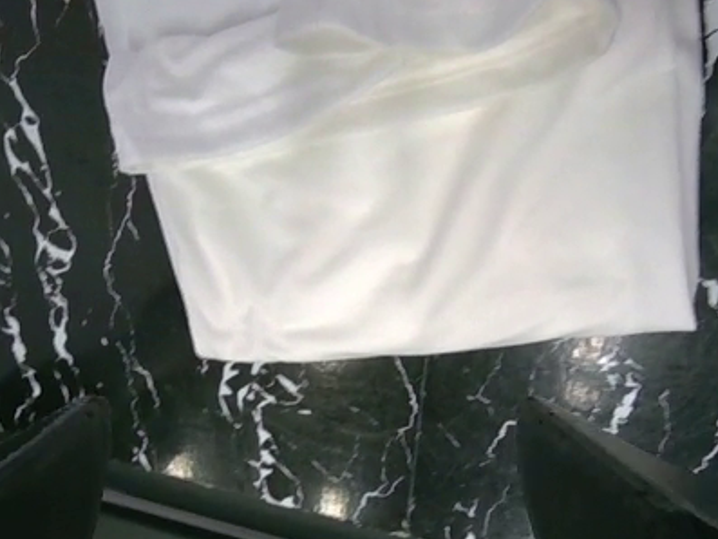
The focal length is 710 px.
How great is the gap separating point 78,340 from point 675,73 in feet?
1.04

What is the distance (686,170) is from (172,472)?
0.31m

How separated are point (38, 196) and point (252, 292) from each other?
0.436 feet

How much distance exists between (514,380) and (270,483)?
0.15 m

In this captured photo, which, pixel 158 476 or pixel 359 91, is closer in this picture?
pixel 359 91

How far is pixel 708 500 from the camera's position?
92 millimetres

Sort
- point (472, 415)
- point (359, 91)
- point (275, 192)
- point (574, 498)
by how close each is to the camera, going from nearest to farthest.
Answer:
point (574, 498) → point (359, 91) → point (275, 192) → point (472, 415)

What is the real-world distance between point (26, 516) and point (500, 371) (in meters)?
0.24

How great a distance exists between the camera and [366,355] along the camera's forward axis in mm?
315

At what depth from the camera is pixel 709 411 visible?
0.972 feet

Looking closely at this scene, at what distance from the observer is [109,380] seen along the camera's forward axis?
1.285ft

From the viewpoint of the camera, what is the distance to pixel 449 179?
0.907 feet

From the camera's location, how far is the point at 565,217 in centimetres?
27.3

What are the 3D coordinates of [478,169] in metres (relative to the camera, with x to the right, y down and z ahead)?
(0.044, -0.037, 0.272)

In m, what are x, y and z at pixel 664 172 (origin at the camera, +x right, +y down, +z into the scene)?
(0.108, -0.034, 0.260)

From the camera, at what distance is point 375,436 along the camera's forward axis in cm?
35.1

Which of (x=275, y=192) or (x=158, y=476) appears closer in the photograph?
(x=275, y=192)

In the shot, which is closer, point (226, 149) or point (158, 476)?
point (226, 149)

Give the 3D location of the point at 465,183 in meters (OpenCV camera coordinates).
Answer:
(0.040, -0.032, 0.275)

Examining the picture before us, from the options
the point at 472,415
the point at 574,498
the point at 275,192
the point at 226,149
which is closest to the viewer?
the point at 574,498

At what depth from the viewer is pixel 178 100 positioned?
282 millimetres

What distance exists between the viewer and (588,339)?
0.990 ft

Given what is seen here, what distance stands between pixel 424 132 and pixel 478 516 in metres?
0.19
